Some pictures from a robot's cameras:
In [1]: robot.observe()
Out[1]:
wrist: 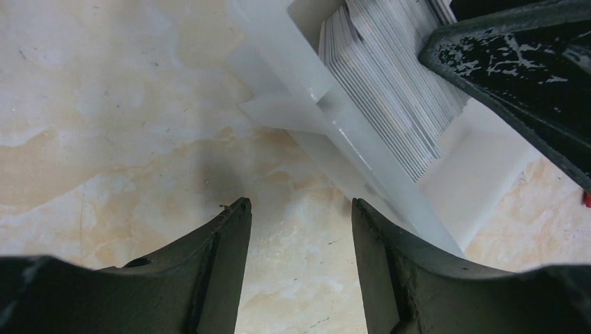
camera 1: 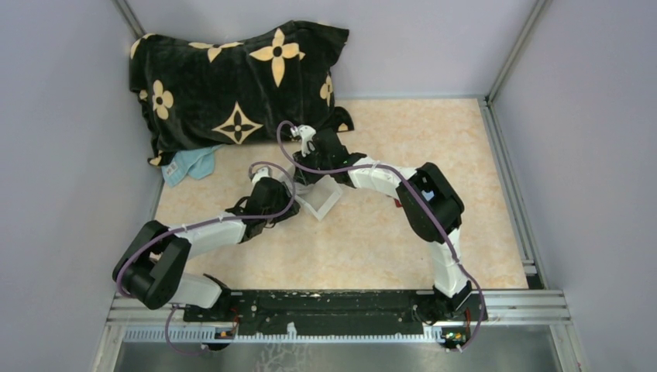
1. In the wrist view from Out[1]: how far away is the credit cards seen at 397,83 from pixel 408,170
About 1.2 inches.
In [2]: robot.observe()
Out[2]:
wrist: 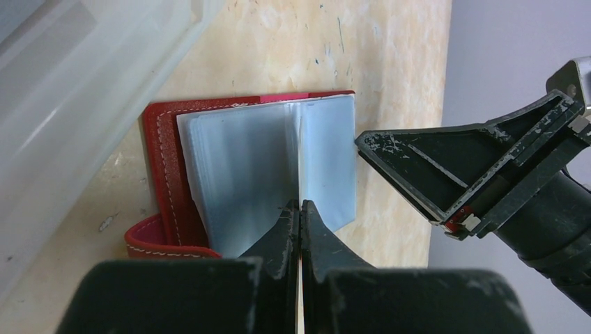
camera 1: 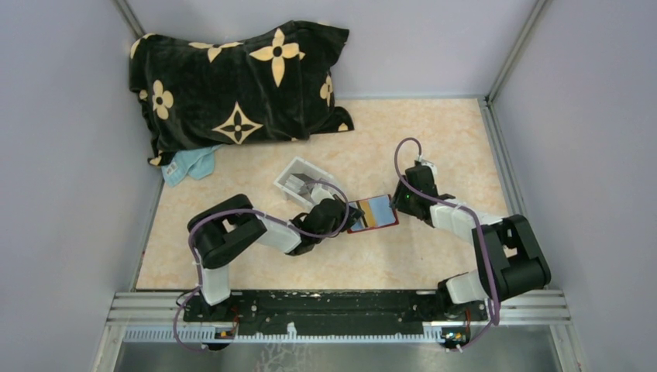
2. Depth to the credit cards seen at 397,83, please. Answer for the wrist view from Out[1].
3.8 inches, roughly.
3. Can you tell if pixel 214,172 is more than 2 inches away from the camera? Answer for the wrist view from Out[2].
Yep
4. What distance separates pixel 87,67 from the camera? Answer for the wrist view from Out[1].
It's about 4.7 inches away.
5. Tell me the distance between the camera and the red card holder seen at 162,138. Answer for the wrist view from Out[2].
Roughly 4.4 inches.
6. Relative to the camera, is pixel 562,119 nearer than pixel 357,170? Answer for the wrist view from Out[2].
Yep
